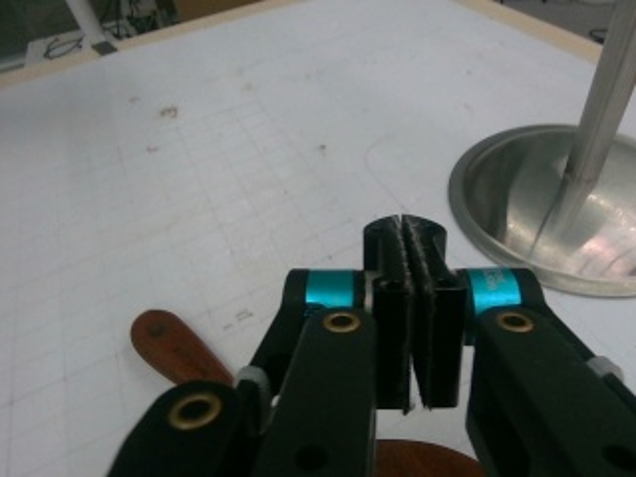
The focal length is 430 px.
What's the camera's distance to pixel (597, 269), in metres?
0.204

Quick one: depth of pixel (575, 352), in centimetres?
5.6

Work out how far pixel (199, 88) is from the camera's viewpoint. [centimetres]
41.4

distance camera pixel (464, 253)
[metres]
0.231

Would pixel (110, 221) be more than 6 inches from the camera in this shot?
Yes.

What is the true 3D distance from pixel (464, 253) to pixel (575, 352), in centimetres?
18.1

